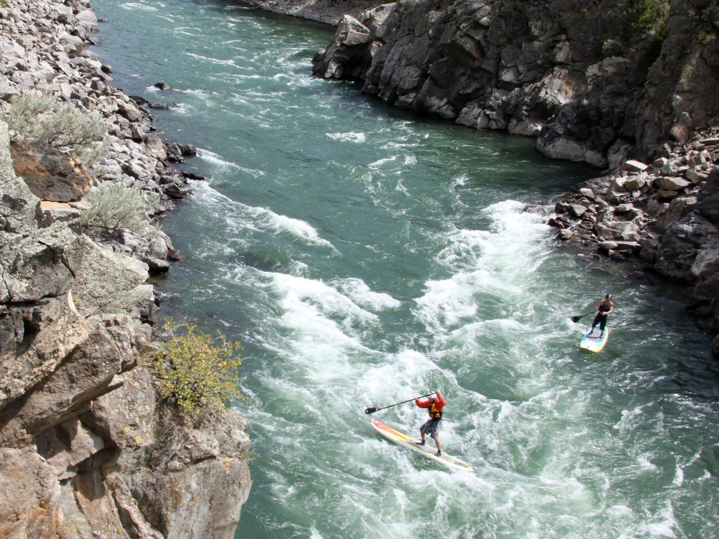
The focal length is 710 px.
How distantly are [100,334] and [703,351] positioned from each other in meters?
18.0

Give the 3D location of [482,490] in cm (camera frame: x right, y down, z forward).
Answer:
(240, 433, 1411)

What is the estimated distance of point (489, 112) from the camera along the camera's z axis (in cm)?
4000

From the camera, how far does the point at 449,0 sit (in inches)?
1729

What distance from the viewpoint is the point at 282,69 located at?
46.2 meters

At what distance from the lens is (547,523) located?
13557mm

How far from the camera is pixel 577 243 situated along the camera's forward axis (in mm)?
26234

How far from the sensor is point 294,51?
51944 millimetres

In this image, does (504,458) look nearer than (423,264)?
Yes

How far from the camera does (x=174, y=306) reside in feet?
58.2

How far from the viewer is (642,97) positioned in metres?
34.8

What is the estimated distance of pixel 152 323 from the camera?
648 inches

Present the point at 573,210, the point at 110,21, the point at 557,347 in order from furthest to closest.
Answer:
the point at 110,21, the point at 573,210, the point at 557,347

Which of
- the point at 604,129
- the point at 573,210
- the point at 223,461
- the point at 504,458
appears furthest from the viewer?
the point at 604,129

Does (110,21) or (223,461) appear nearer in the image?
(223,461)

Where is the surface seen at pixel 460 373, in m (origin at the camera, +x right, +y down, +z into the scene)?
(2.48, 2.58, 17.74)

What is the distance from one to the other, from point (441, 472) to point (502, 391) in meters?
3.74

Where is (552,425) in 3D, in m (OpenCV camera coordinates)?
(4.38, 3.57, 16.54)

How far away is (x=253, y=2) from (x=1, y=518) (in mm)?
70400

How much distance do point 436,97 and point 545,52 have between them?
6.35 metres

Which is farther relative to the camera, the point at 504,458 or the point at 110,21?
the point at 110,21

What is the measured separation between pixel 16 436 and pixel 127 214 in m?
9.54

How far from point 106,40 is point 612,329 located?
36473mm
